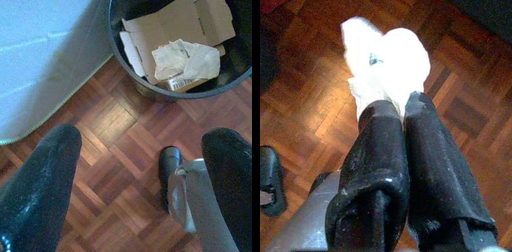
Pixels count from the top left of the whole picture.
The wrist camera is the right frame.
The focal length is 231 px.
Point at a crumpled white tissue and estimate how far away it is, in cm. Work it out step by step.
Position in the image: (381, 56)
Opposite edges: (350, 70), (429, 61)
Span in the image = √((429 - 350)² + (70 - 61)²) = 80 px
Actual span ≈ 3.6 cm
Depth = focal length × actual span / span in the image = 231 × 3.6 / 80 = 10.4 cm
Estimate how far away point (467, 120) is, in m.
0.711
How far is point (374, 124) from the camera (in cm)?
6.3
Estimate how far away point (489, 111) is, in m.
0.711
